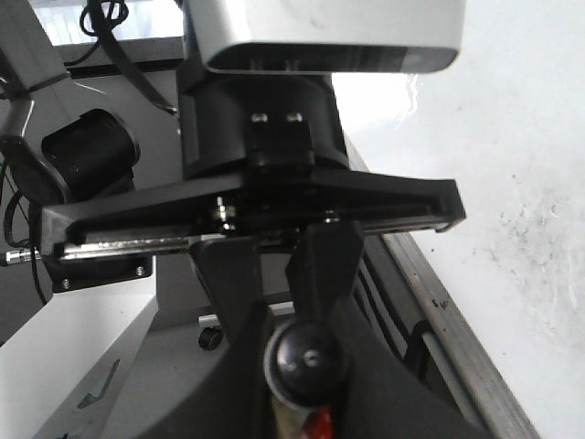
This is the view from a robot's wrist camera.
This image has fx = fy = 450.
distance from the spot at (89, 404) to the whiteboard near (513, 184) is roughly 43.1 cm
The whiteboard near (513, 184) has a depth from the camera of 29.5 cm.
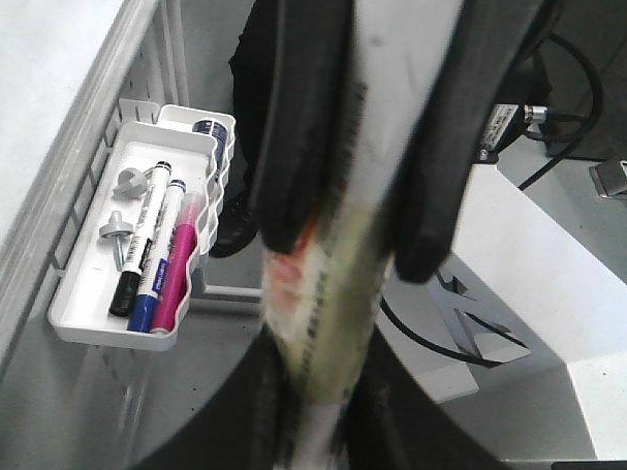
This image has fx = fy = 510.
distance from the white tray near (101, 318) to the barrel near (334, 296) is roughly 32.9 cm
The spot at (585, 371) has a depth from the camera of 42.2 cm.
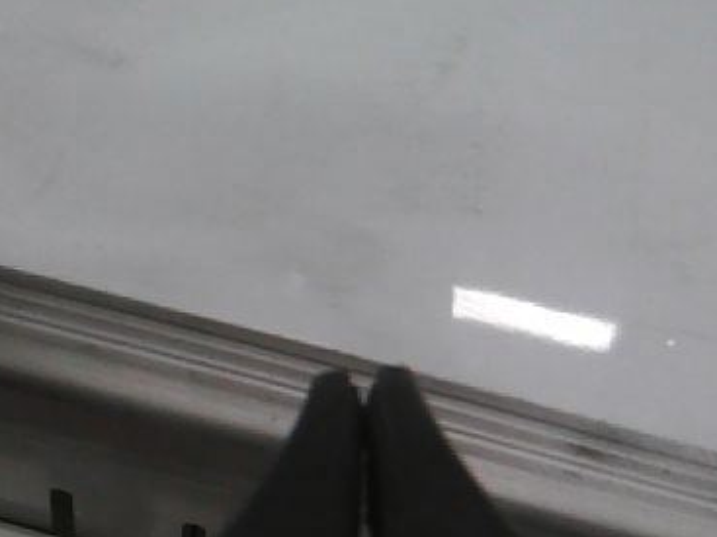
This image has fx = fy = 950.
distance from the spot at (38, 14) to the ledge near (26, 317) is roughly 5.7 cm
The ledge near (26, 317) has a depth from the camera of 18.1 cm.
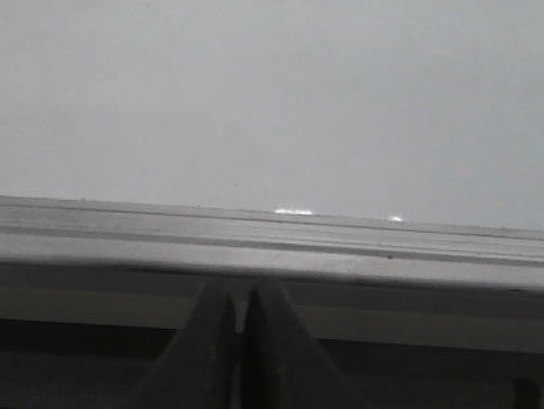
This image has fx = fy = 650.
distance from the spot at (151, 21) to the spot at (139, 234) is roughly 6.7 cm
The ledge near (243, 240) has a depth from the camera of 19.5 cm.
